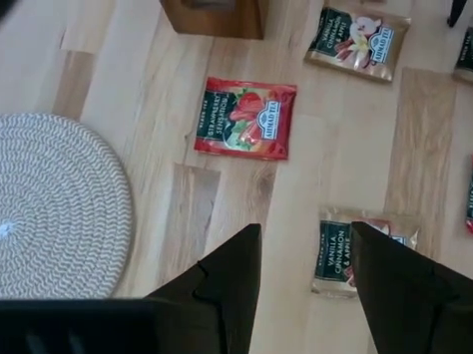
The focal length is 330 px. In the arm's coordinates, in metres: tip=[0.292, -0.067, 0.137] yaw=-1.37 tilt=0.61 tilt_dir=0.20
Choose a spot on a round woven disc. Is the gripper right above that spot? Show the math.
Round woven disc: at (44, 207)
Going straight down, the gripper lands at: (292, 255)
Error right in the image ~ -0.197 m
Error up in the image ~ 0.037 m
Image right, in the arm's axes = (cos(yaw), sin(yaw)) = (cos(-1.37), sin(-1.37)) = (0.199, -0.980)
Image up, in the arm's axes = (-sin(yaw), cos(yaw)) = (0.980, 0.199)
Move = error right * image right + error up * image up = -0.197 * (0.199, -0.980) + 0.037 * (0.980, 0.199) = (-0.003, 0.200) m
Target = tip + move = (0.292, -0.067) + (-0.003, 0.200) = (0.289, 0.133) m
Distance to move = sqrt((-0.003)**2 + 0.200**2) = 0.200 m
Lined up (within 0.02 m)? 0.200 >= 0.02, so no
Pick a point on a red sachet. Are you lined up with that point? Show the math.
Red sachet: at (246, 108)
Going straight down, the gripper lands at: (292, 255)
Error right in the image ~ -0.036 m
Error up in the image ~ 0.118 m
Image right, in the arm's axes = (cos(yaw), sin(yaw)) = (cos(-1.37), sin(-1.37)) = (0.199, -0.980)
Image up, in the arm's axes = (-sin(yaw), cos(yaw)) = (0.980, 0.199)
Move = error right * image right + error up * image up = -0.036 * (0.199, -0.980) + 0.118 * (0.980, 0.199) = (0.108, 0.059) m
Target = tip + move = (0.292, -0.067) + (0.108, 0.059) = (0.400, -0.008) m
Distance to move = sqrt(0.108**2 + 0.059**2) = 0.123 m
Lined up (within 0.02 m)? 0.123 >= 0.02, so no
